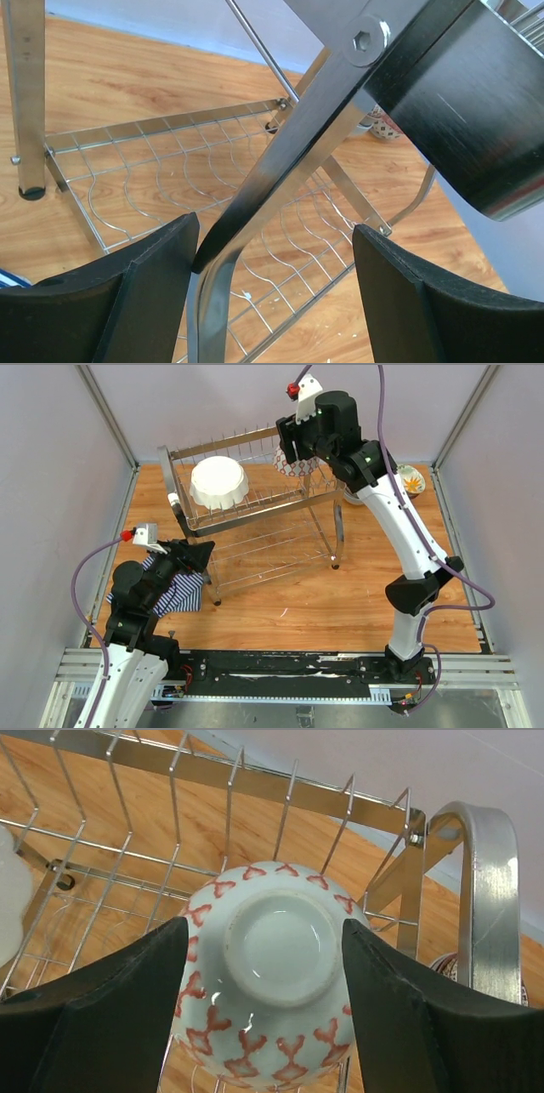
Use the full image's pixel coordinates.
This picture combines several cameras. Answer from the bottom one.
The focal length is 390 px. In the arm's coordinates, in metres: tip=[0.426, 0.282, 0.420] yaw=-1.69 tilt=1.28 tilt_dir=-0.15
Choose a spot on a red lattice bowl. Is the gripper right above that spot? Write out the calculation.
Red lattice bowl: at (274, 959)
Where the gripper would land: (262, 934)
Gap right in the image ≈ 0.004 m
Gap up in the image ≈ -0.011 m
Image right, in the arm's axes = (cos(yaw), sin(yaw)) = (cos(-1.69), sin(-1.69)) = (-0.119, -0.993)
Image up, in the arm's axes = (-sin(yaw), cos(yaw)) = (0.993, -0.119)
Move = gap right * image right + gap up * image up = 0.004 * (-0.119, -0.993) + (-0.011) * (0.993, -0.119) = (-0.011, -0.003) m
Goal = tip + move = (0.426, 0.282) + (-0.011, -0.003) = (0.415, 0.279) m
Length of the move = sqrt((-0.011)^2 + (-0.003)^2) = 0.011 m
Lined up (within 0.02 m)? 0.011 < 0.02, so yes
